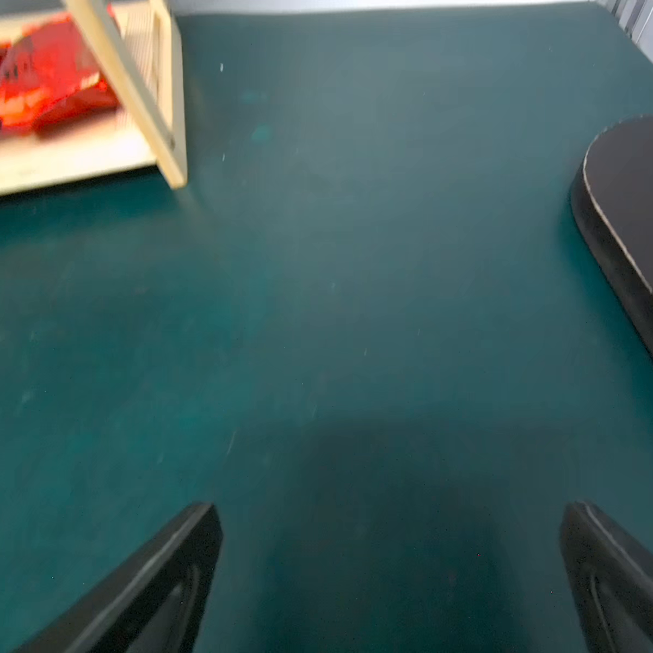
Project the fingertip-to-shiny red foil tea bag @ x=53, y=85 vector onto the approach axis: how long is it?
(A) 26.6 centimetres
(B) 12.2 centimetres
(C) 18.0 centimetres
C
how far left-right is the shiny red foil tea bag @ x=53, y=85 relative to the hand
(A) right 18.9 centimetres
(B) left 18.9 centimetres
B
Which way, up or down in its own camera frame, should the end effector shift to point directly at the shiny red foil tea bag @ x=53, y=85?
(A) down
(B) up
B
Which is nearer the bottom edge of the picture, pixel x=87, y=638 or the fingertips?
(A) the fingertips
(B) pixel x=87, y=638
B
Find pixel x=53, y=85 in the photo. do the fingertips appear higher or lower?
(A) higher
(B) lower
B
